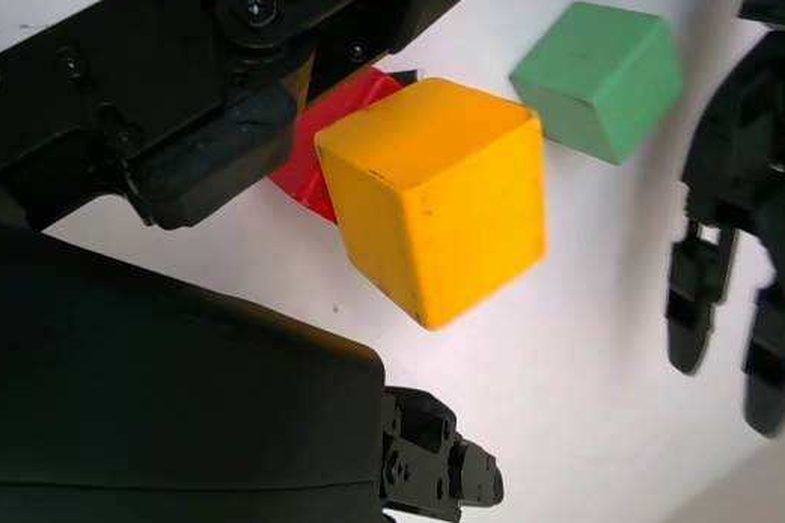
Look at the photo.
| estimated width of the green block at (600, 80) (cm) | 6.4 |
| the red block at (299, 178) camera depth (cm) | 18.9 |
| distance from camera to the green block at (600, 80) (cm) | 24.4 |
